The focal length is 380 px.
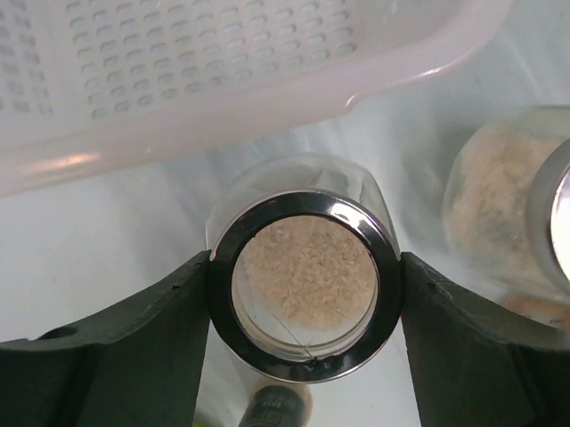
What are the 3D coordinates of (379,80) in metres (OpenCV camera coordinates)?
(0.031, -0.044, 0.124)

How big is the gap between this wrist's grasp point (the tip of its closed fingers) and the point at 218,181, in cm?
11.5

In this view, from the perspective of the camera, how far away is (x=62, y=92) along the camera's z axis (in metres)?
0.25

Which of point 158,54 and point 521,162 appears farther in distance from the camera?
point 158,54

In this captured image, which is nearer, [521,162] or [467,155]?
[521,162]

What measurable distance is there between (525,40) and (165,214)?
0.24 meters

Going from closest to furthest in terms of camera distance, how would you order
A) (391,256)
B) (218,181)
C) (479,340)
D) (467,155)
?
(479,340) → (391,256) → (467,155) → (218,181)

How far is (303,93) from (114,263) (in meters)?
0.19

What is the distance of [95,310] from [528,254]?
0.26 meters

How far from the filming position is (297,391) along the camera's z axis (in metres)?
0.23

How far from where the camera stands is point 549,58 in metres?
0.21

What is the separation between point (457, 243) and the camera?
8.56 inches

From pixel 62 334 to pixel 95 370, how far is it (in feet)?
0.06

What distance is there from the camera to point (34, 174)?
0.15m

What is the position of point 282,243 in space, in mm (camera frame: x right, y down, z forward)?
(-1, 10, 134)

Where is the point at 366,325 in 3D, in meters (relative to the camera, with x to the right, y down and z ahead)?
(0.028, 0.038, 0.130)

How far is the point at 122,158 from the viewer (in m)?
0.14

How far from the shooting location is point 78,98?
0.25 meters

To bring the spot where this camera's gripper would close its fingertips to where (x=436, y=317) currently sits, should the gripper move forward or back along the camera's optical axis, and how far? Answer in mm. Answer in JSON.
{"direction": "back", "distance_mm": 48}

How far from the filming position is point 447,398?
0.09 metres

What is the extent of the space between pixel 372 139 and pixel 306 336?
135 millimetres

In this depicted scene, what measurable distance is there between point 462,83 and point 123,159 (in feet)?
0.61

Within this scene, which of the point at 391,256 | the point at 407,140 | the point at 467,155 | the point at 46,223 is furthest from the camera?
the point at 46,223

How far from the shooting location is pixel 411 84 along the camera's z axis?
12.4 centimetres

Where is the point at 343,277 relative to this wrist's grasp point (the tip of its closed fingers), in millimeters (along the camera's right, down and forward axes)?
(11, 3, -16)

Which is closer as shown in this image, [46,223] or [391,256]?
[391,256]

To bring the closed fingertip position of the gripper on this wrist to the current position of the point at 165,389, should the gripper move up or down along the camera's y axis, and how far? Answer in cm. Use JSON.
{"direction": "down", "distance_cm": 2.4}
